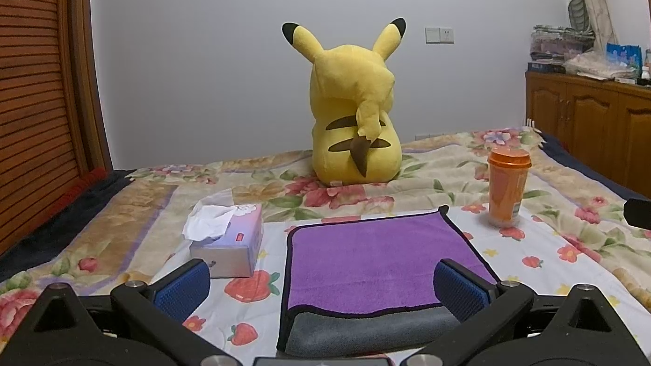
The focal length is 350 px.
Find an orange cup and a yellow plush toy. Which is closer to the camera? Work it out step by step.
Orange cup: pixel (508, 187), depth ≈ 55.3 cm
Yellow plush toy: pixel (353, 110), depth ≈ 85.6 cm
Comparison: 55.3 < 85.6
Closer: orange cup
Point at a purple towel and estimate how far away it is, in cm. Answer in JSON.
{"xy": [381, 262], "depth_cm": 51.2}
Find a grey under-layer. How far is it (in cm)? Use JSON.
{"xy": [367, 330], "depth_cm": 35.5}
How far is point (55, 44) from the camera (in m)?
0.69
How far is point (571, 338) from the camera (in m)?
0.06
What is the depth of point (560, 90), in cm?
154.2
